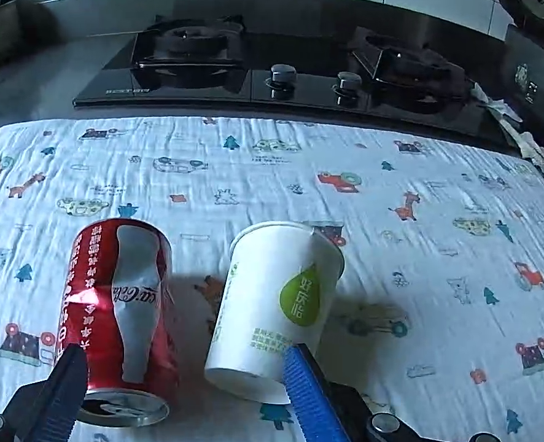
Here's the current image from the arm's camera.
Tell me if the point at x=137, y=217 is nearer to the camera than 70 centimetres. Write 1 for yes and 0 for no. 1
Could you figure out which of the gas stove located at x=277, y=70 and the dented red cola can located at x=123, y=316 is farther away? The gas stove
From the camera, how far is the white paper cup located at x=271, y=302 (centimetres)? ~18.0 centimetres
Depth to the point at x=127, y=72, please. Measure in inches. ~23.1 inches
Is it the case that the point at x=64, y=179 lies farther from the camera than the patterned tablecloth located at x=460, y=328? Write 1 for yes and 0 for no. 1
